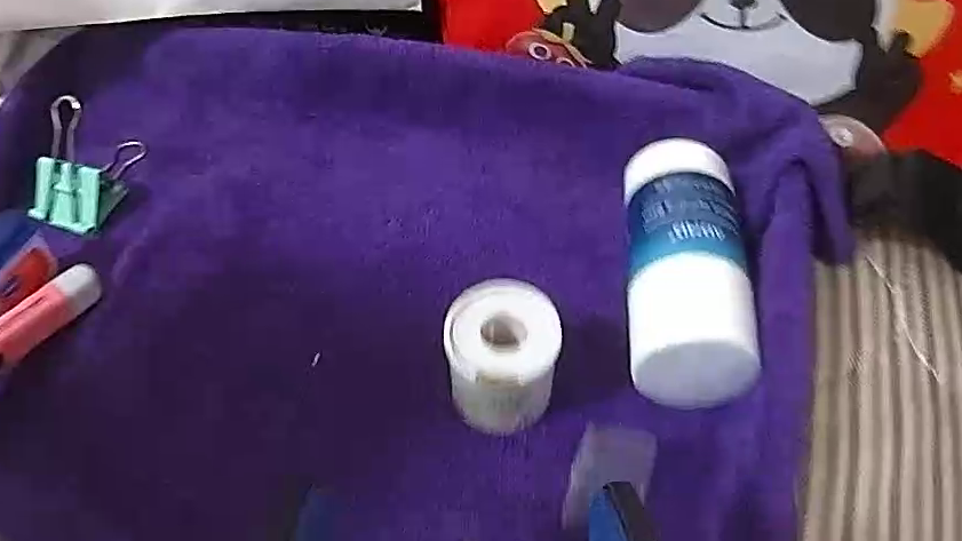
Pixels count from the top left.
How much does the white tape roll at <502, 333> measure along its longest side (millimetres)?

about 42 millimetres

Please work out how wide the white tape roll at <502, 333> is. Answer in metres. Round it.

about 0.03 metres

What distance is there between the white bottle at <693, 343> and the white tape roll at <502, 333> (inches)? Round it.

about 2 inches

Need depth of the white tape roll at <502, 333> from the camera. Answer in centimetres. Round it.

about 18 centimetres

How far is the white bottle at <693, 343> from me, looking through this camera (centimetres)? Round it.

about 17 centimetres

